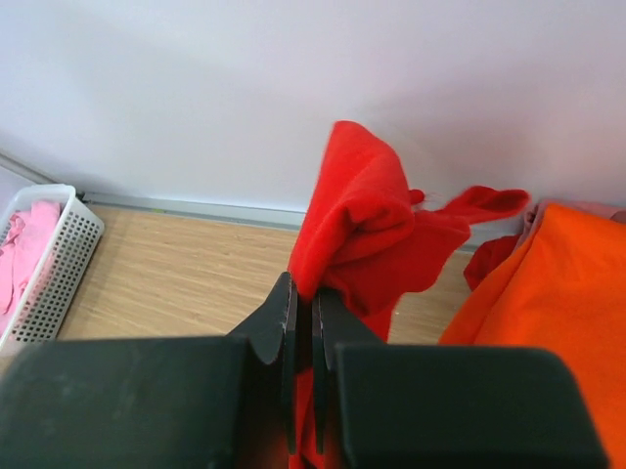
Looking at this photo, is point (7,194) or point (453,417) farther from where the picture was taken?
Point (7,194) is more distant.

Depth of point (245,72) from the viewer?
31.4 centimetres or so.

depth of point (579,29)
Point (579,29) sits about 19.6 centimetres away.

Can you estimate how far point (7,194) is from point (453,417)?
Around 107.7 centimetres, point to point.

